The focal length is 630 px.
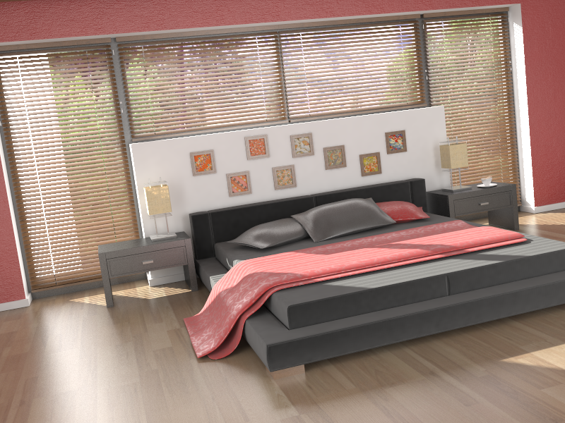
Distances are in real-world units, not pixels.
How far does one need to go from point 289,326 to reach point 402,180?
2975 mm

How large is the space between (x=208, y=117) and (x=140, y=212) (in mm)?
1068

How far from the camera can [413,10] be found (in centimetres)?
580

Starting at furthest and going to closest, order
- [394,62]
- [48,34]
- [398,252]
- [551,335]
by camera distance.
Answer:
1. [394,62]
2. [48,34]
3. [398,252]
4. [551,335]

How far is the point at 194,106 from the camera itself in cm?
556

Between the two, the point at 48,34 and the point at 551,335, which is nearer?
the point at 551,335

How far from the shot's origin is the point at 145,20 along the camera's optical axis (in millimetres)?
5138

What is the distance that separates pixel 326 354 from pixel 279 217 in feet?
7.66

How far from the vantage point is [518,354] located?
3.02 meters

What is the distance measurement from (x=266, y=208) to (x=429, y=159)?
5.56ft

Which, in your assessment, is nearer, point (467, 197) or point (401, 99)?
point (467, 197)

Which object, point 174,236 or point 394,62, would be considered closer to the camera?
point 174,236

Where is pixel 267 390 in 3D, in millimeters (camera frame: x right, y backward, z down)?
(-72, -2966, 843)

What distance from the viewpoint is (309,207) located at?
541 centimetres

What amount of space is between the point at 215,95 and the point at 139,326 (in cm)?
226

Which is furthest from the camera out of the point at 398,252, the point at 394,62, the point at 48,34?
the point at 394,62

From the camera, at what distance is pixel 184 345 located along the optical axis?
3.72 m

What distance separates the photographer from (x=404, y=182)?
564cm

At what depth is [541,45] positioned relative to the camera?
245 inches

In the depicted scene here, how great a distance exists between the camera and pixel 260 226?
4.84 meters

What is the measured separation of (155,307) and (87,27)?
7.60ft

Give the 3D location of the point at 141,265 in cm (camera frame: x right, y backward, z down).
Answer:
(-108, -481, 41)

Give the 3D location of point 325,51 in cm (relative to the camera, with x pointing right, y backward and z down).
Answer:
(40, -579, -149)
